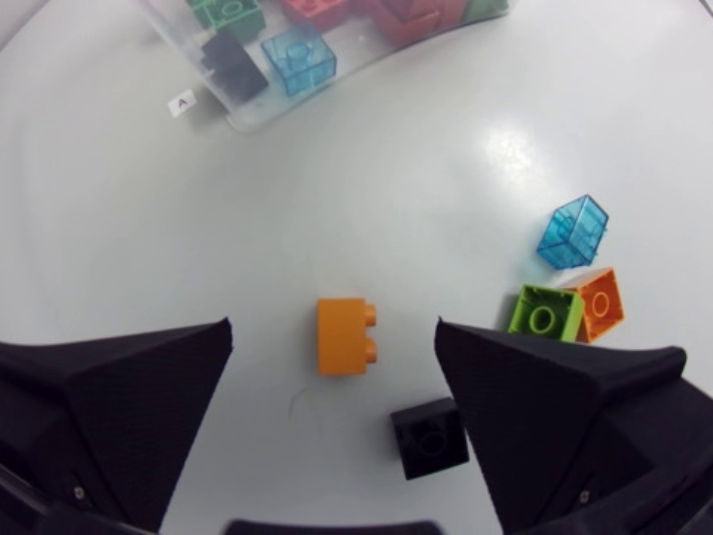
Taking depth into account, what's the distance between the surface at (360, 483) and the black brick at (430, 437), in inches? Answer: 2.1
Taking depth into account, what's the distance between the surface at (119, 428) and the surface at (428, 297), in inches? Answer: 5.7
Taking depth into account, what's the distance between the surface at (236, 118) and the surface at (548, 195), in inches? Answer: 7.3
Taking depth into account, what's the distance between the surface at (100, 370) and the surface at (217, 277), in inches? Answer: 4.9
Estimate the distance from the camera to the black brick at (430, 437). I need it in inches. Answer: 5.5
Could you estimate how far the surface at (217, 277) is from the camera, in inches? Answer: 6.5
